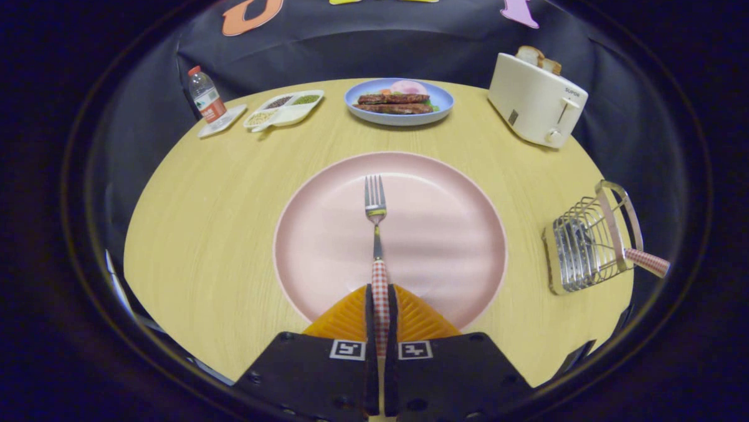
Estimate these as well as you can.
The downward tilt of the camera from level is 57°.
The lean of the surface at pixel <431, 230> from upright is 88°.
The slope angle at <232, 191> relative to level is 0°.
